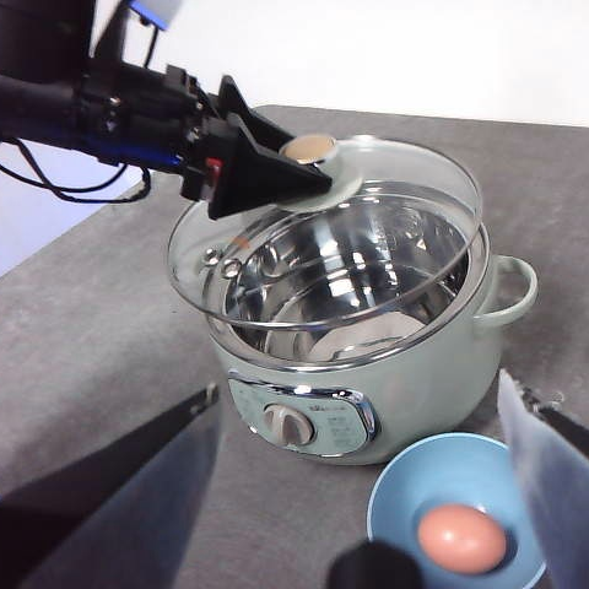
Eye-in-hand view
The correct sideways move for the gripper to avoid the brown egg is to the left.
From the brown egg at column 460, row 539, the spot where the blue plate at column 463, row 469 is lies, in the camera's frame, 1 cm to the right, 3 cm up and 4 cm forward.
